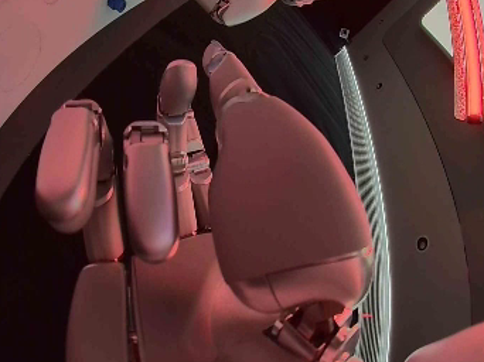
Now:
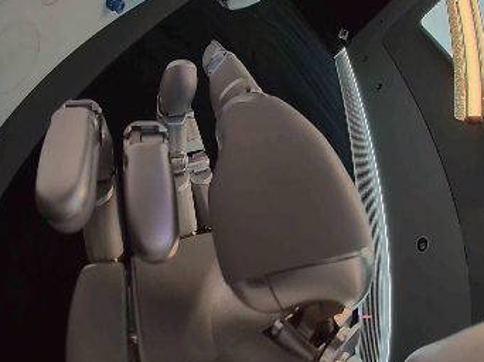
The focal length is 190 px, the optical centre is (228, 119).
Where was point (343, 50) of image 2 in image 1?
[343, 49]
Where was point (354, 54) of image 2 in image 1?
[354, 53]
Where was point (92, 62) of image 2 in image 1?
[93, 61]
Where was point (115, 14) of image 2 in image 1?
[116, 13]
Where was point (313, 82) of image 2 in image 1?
[313, 81]
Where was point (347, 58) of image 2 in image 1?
[347, 57]
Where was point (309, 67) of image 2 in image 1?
[309, 66]
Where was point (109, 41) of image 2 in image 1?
[110, 40]
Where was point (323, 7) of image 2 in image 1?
[323, 6]
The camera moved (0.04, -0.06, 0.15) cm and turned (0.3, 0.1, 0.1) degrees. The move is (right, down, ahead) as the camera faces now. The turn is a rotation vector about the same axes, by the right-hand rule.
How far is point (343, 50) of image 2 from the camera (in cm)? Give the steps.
In image 1: (343, 49)
Lens distortion: too large to triangulate
Depth ~ 288.0 cm
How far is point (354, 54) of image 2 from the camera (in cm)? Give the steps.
In image 1: (354, 53)
Lens distortion: too large to triangulate
Depth ~ 257.4 cm
